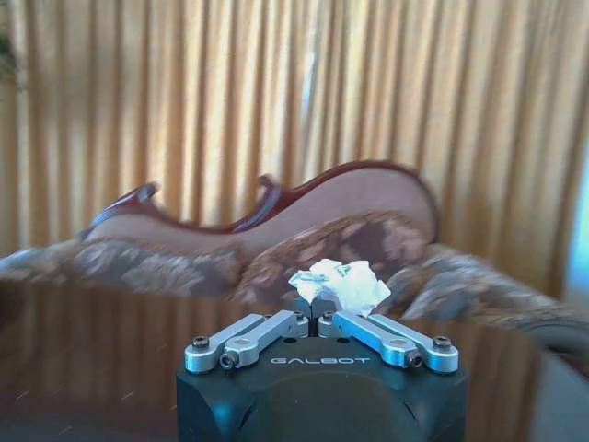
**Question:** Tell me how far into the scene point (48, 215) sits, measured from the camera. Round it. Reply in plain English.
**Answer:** Close to 2.3 metres.

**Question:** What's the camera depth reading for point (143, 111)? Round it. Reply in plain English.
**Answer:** It's roughly 2.2 metres from the lens.

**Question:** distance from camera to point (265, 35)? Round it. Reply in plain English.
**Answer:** The camera is 2.1 metres from point (265, 35).

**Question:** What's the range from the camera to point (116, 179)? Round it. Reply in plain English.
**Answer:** Around 2.3 metres.

